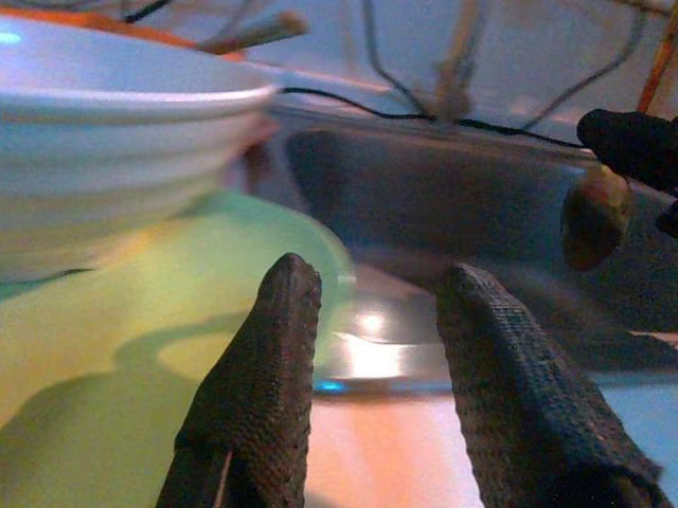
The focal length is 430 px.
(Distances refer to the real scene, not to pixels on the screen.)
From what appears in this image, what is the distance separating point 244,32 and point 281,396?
0.760ft

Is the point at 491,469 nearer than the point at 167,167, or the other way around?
the point at 491,469

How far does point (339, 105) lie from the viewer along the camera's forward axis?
1.855 ft

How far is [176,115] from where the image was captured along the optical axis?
102 mm

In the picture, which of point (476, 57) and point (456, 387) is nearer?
point (456, 387)

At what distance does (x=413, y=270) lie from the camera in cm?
57.2

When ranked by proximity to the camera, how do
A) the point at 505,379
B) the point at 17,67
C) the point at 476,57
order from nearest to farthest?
the point at 505,379
the point at 17,67
the point at 476,57

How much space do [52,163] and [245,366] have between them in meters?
0.07

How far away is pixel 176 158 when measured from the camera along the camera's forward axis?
0.12 m

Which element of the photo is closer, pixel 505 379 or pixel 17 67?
pixel 505 379

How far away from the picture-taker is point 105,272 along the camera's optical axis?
0.519 ft

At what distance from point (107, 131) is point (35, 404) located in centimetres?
7.8

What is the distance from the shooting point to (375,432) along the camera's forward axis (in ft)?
0.42

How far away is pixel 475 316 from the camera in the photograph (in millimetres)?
79

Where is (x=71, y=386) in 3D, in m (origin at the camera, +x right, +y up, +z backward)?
(-0.077, -0.038, -0.122)

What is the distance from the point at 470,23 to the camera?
52.1 cm

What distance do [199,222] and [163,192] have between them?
65 mm

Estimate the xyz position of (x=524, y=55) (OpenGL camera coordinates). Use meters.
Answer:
(0.259, 0.280, -0.599)

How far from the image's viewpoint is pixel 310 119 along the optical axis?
488 mm

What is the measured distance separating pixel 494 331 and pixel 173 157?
9.0 cm

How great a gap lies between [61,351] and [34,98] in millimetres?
82

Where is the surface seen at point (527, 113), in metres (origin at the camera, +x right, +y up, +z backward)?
(0.283, 0.214, -0.649)

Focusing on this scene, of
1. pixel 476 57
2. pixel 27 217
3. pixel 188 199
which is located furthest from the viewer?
pixel 476 57
